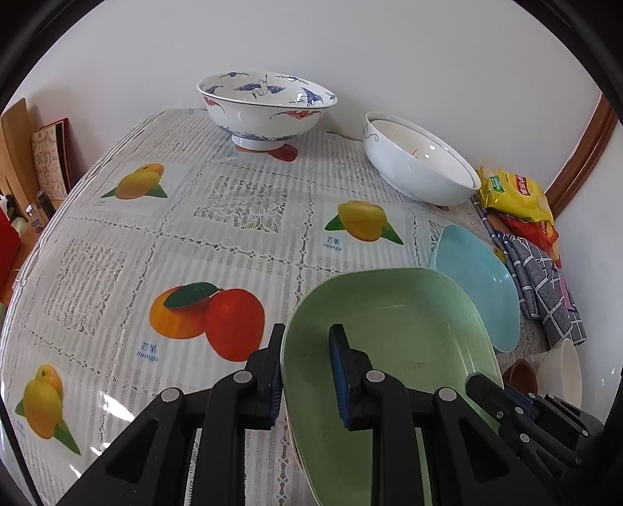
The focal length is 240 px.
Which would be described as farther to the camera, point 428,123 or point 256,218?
point 428,123

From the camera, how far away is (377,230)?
23.3 cm

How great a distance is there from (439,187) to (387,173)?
0.219ft

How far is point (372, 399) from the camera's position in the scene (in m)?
0.07

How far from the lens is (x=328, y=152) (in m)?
0.31

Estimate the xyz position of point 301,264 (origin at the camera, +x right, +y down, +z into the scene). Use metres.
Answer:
(-0.005, -0.006, 0.194)

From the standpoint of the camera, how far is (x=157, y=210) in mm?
187

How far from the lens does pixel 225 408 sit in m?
0.06

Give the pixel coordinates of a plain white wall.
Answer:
[389, 46]

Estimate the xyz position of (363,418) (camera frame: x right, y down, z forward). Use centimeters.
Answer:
(1.8, 4.7, 6.5)

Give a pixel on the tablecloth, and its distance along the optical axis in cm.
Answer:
(155, 241), 17.0 cm

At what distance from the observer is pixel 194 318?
0.15 m

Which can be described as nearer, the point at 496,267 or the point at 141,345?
the point at 141,345

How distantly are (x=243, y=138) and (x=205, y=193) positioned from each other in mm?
89

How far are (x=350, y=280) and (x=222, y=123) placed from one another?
0.23 metres

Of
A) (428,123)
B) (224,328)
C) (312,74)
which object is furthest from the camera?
(428,123)

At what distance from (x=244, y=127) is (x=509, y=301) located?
369mm

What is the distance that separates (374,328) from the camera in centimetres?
14.7

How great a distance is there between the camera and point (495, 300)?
0.23 meters
